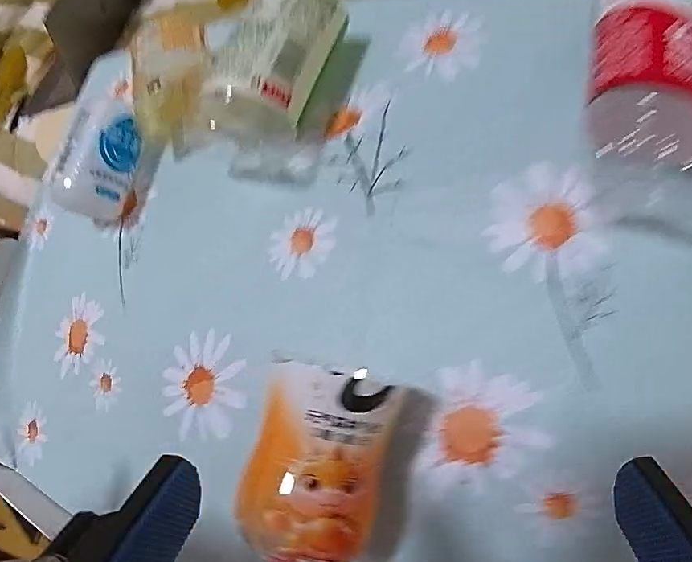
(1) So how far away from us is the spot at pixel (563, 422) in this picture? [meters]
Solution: 0.193 m
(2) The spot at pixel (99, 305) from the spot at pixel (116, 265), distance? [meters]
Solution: 0.032 m
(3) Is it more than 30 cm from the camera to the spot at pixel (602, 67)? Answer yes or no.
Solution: no
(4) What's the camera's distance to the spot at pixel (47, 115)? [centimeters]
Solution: 80.2 cm
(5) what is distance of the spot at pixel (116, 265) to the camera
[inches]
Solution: 13.0 in
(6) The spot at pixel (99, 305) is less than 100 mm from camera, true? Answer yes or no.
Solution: no
